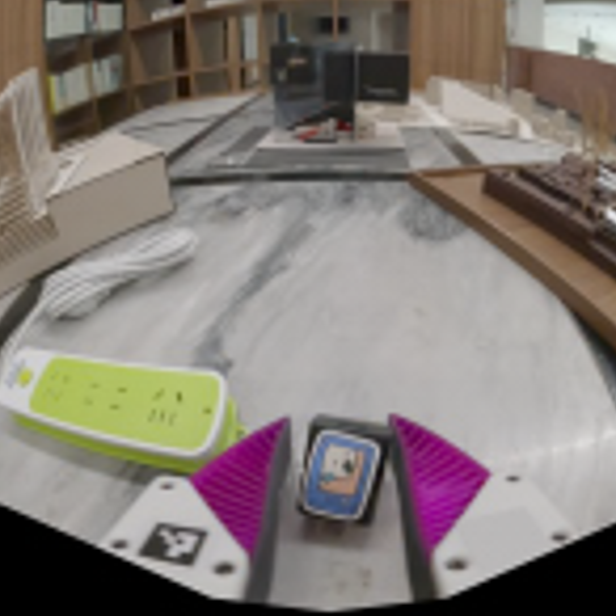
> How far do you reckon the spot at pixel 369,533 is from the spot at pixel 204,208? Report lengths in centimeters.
43.3 centimetres
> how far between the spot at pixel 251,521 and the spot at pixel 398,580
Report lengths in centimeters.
11.2 centimetres
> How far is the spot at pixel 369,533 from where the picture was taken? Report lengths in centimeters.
16.4 centimetres
